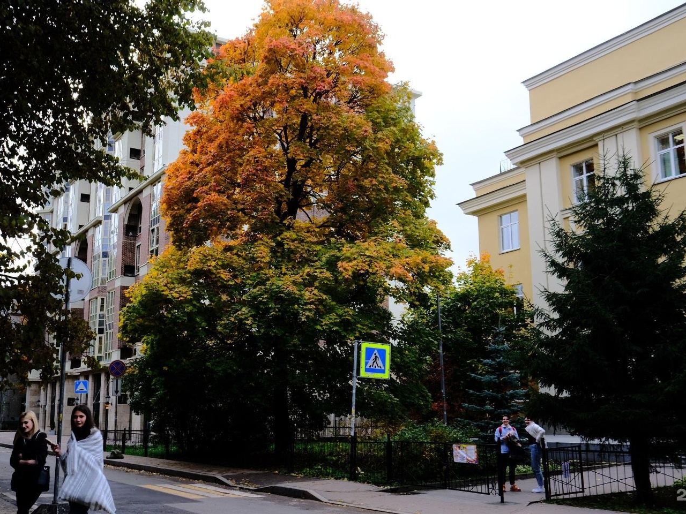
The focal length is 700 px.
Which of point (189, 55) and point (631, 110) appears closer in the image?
point (189, 55)

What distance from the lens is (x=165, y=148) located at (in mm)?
44854

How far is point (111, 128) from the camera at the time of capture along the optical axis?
13635 mm

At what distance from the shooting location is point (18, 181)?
12512 mm

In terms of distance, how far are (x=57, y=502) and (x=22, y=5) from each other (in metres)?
7.47

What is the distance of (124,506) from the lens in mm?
13161

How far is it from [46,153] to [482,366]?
2041 cm

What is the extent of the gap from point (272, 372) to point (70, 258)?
396 inches

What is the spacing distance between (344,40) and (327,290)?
342 inches

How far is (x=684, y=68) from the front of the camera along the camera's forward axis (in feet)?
78.4

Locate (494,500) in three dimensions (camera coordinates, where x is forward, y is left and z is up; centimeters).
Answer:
(1396, -303, -487)

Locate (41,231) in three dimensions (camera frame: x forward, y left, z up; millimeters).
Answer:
(11618, 5024, 433)

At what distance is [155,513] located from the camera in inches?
482

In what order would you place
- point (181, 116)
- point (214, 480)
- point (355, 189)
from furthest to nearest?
point (181, 116) > point (355, 189) > point (214, 480)

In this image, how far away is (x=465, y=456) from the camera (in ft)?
49.7

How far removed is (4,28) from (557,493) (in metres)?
12.9

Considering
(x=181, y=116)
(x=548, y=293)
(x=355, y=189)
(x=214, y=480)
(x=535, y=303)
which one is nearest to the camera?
(x=548, y=293)

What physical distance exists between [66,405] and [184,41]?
54437 mm

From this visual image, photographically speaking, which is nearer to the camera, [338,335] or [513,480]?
[513,480]

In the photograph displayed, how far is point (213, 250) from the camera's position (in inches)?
819

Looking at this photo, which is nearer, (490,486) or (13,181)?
(13,181)

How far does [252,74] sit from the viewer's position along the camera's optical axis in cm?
2236

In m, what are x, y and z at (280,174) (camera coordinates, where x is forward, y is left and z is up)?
(23.02, 2.06, 2.71)
